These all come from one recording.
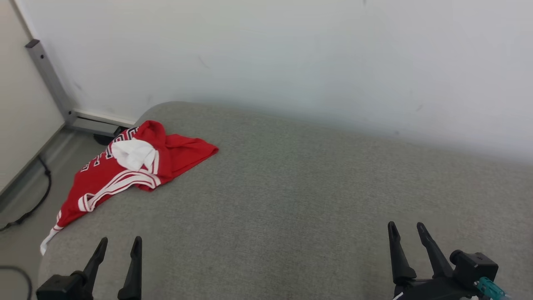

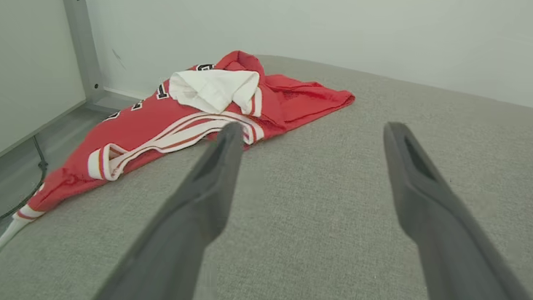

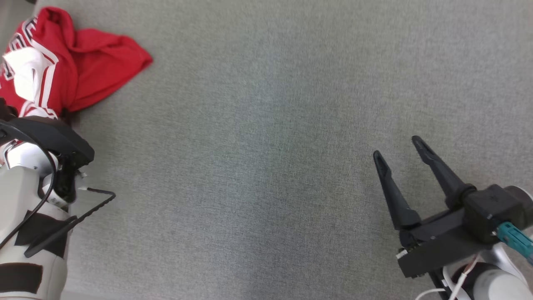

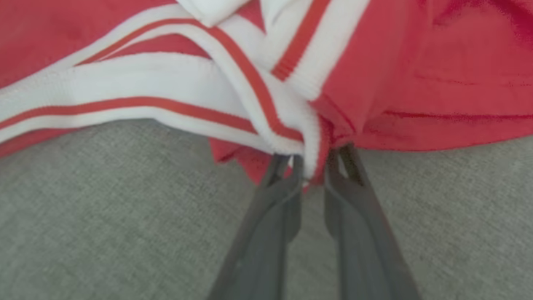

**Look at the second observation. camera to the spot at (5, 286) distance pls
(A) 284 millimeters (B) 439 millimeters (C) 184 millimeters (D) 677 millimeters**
(A)

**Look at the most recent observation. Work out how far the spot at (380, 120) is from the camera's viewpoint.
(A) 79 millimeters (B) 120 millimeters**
(B)

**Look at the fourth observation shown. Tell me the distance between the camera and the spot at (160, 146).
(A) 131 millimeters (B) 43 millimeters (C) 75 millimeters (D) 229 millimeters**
(A)

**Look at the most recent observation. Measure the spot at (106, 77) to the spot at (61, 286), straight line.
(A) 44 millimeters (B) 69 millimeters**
(B)

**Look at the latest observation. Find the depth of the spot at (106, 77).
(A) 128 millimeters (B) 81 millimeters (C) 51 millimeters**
(A)

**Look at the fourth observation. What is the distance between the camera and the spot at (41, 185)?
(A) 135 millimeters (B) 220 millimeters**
(A)

